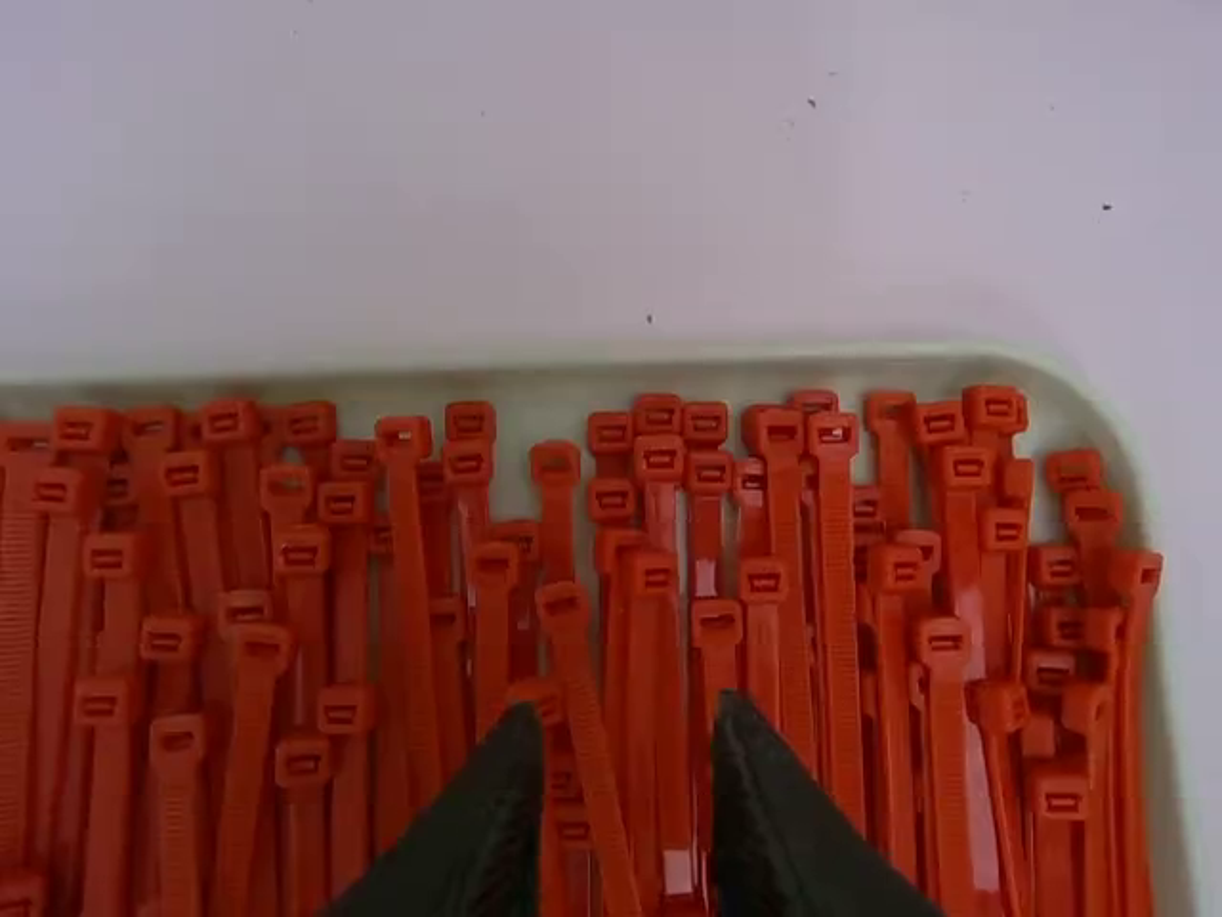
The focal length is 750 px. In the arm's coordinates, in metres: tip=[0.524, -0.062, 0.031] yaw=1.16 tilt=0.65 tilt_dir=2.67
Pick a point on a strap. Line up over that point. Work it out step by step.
Strap: pixel (562, 602)
Spot straight below the gripper: (620, 697)
Error right in the picture ≈ -0.011 m
Error up in the picture ≈ 0.017 m
Picture right, in the arm's axes = (cos(yaw), sin(yaw)) = (cos(1.16), sin(1.16)) = (0.399, 0.917)
Picture up, in the arm's axes = (-sin(yaw), cos(yaw)) = (-0.917, 0.399)
Move = error right × picture right + error up × picture up = -0.011 × (0.399, 0.917) + 0.017 × (-0.917, 0.399) = (-0.020, -0.003) m
Target = tip + move = (0.524, -0.062) + (-0.020, -0.003) = (0.504, -0.065) m
Distance to move = √((-0.020)² + (-0.003)²) = 0.02022 m
Lined up before moving (within 0.02 m)? 0.02022 ≥ 0.02, so no
